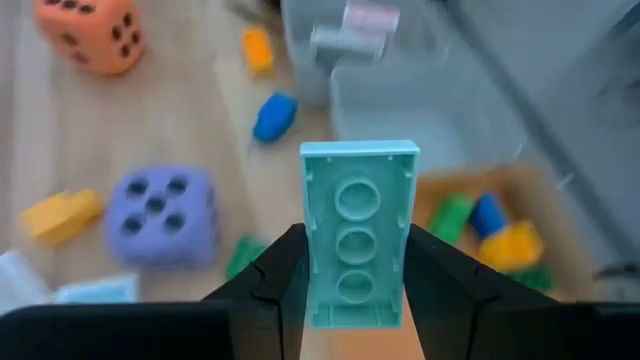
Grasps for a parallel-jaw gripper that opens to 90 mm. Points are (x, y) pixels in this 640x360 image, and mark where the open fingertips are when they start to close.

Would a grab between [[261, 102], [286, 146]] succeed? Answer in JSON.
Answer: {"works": true}

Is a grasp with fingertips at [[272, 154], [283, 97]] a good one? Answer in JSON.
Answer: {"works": false, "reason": "blocked"}

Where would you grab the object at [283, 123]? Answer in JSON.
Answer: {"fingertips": [[257, 108], [296, 134]]}

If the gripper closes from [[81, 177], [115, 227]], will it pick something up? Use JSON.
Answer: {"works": false, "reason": "blocked"}

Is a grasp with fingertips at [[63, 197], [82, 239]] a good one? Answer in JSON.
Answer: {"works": true}

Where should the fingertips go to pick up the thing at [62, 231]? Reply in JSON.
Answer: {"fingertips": [[69, 261], [72, 183]]}

